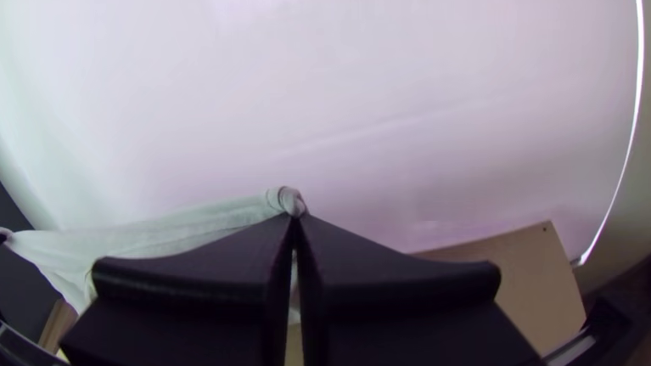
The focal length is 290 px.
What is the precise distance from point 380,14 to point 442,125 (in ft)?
0.588

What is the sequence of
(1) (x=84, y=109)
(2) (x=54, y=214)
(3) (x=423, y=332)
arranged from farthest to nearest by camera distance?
(2) (x=54, y=214), (1) (x=84, y=109), (3) (x=423, y=332)

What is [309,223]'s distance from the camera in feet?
0.288

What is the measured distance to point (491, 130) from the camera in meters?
0.386

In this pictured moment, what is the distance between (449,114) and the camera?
0.379m

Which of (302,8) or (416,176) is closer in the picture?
(302,8)

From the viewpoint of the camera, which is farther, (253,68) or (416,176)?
(416,176)

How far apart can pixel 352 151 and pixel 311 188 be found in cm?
10.1

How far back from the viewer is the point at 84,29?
12.95 inches

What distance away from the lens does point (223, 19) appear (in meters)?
0.324

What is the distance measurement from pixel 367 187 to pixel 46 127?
0.805 metres

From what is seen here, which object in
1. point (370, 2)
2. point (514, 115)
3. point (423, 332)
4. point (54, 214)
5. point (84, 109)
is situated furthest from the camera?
point (54, 214)

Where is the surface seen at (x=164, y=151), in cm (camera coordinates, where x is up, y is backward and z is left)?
(5.2, -47.8, 29.6)

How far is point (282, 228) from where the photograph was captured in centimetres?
8.1

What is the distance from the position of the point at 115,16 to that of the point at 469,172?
62.9 centimetres

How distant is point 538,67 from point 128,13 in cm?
62.3

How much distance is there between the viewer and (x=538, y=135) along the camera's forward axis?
1.247 ft

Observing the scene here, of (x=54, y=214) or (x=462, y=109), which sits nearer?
(x=462, y=109)

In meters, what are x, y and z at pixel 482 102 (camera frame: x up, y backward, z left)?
(0.106, -0.361, -0.227)

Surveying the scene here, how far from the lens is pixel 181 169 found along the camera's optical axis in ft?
1.638

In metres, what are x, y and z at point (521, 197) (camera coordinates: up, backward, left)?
(-0.040, -0.455, -0.366)

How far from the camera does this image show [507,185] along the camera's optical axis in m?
0.443

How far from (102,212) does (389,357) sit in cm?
88.8
